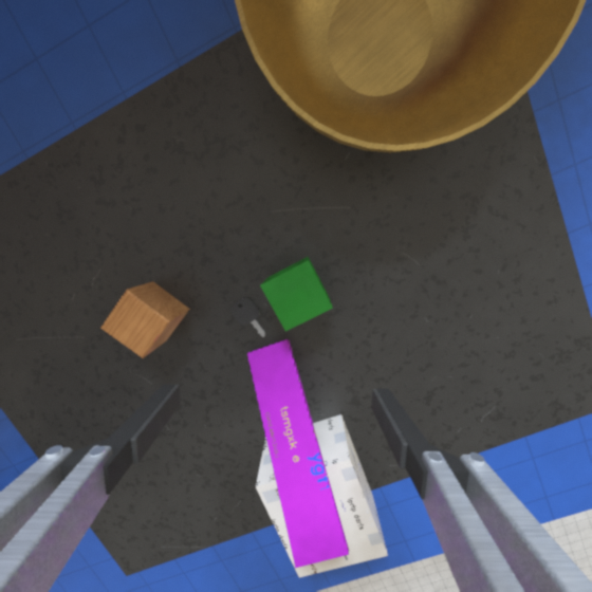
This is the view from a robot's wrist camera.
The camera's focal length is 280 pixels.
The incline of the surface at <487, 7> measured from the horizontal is 47 deg.
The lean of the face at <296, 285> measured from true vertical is 90 deg.
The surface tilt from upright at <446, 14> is 76 deg.
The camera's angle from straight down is 12 deg.
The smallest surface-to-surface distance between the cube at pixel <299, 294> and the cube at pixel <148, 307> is 3.1 inches.
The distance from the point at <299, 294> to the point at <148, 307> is 4.8 inches.
